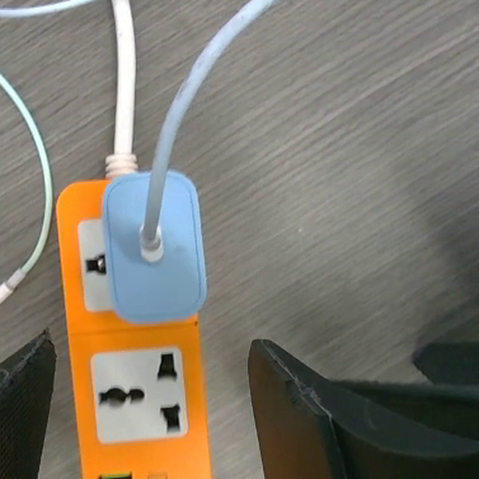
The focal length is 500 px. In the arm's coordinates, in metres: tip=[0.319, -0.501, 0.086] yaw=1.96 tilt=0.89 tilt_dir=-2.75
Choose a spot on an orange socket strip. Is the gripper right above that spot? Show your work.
Orange socket strip: pixel (142, 432)
Spot straight below the gripper: (157, 339)
Error right in the image ~ -0.005 m
Error up in the image ~ -0.034 m
Image right, in the arm's axes = (cos(yaw), sin(yaw)) = (cos(1.96), sin(1.96)) = (-0.379, 0.925)
Image up, in the arm's axes = (-sin(yaw), cos(yaw)) = (-0.925, -0.379)
Move = error right * image right + error up * image up = -0.005 * (-0.379, 0.925) + (-0.034) * (-0.925, -0.379) = (0.033, 0.008) m
Target = tip + move = (0.319, -0.501) + (0.033, 0.008) = (0.352, -0.493) m
Length of the move = sqrt(0.033**2 + 0.008**2) = 0.034 m
Lined up (within 0.02 m)? 0.034 >= 0.02, so no
